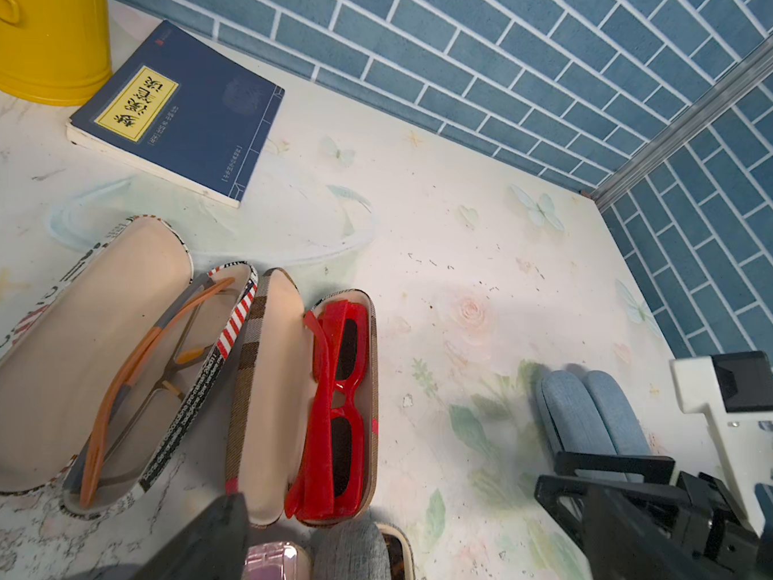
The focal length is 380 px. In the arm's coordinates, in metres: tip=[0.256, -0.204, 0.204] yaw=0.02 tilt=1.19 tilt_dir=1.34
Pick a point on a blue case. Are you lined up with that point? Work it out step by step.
Blue case: pixel (600, 412)
Where the gripper would land if lowered straight down: (241, 556)
Error right in the image ≈ 0.339 m
Error up in the image ≈ 0.131 m
Image right, in the arm's axes = (cos(yaw), sin(yaw)) = (cos(0.02), sin(0.02)) = (1.000, 0.020)
Image up, in the arm's axes = (-sin(yaw), cos(yaw)) = (-0.020, 1.000)
Move = error right * image right + error up * image up = 0.339 * (1.000, 0.020) + 0.131 * (-0.020, 1.000) = (0.336, 0.138) m
Goal = tip + move = (0.256, -0.204) + (0.336, 0.138) = (0.592, -0.066) m
Length of the move = sqrt(0.336^2 + 0.138^2) = 0.363 m
Lined up (within 0.02 m)? 0.363 >= 0.02, so no
